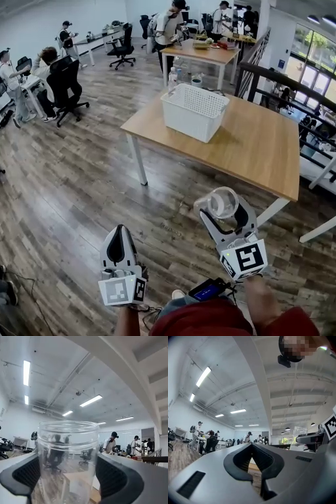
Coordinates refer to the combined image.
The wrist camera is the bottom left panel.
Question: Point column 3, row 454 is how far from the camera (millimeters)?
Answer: approx. 1759 mm

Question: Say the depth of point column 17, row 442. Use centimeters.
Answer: approx. 395.3 cm

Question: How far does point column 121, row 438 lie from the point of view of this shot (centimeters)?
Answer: approx. 576.9 cm

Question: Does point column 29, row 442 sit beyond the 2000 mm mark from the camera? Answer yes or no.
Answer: yes

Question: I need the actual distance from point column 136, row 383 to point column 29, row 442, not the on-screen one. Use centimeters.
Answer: approx. 602.8 cm

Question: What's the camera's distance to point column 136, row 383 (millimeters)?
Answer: approx. 1155 mm

